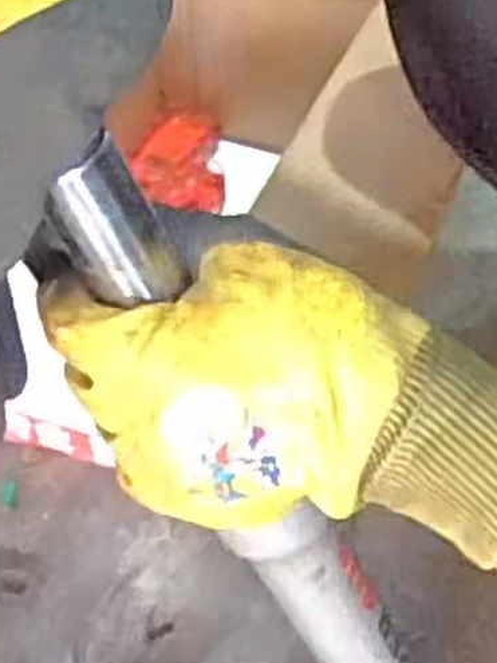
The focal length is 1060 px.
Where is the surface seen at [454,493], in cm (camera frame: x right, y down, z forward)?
(6.3, 4.9, 33.9)

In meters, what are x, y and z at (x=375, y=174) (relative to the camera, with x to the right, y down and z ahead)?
(0.070, -0.087, 0.587)

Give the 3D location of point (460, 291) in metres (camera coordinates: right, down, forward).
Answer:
(0.150, -0.030, 0.774)

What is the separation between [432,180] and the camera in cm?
58.4

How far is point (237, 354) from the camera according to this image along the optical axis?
1.045ft

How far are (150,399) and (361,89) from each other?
360 mm

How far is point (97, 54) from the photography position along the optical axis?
0.27 metres

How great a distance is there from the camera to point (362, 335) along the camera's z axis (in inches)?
13.05

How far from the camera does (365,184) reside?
1.918 feet

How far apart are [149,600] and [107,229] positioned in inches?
14.80

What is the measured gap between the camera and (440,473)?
339mm

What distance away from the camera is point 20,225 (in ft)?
0.90

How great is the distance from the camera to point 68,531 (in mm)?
669

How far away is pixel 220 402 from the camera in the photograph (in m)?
0.32

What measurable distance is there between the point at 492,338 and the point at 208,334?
483 mm

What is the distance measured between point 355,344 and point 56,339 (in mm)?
93

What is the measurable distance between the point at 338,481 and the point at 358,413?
0.03m
